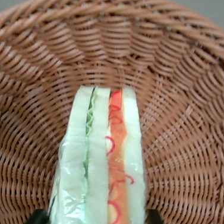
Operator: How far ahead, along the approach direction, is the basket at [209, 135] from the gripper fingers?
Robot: About 54mm, forward only.
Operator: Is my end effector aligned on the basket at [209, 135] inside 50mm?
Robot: nope
